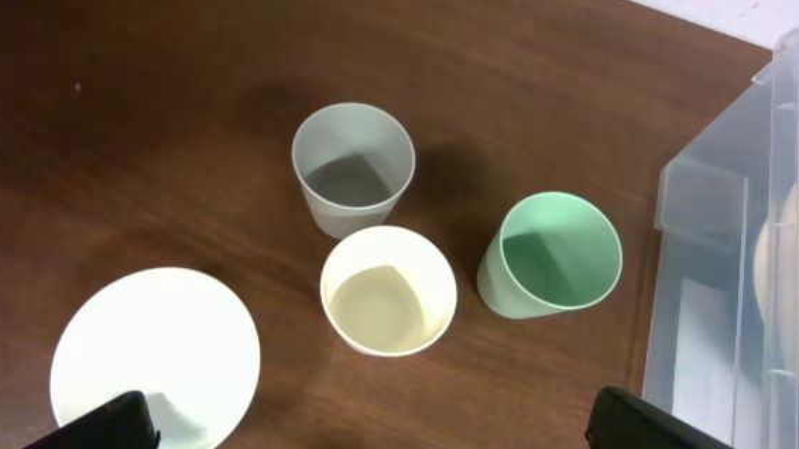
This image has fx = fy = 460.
The side offset from the fingertips to the green cup located at (x=552, y=263) works out to 13.4cm right.
To be level with the green cup located at (x=552, y=263), the gripper must still advance 23.8cm.
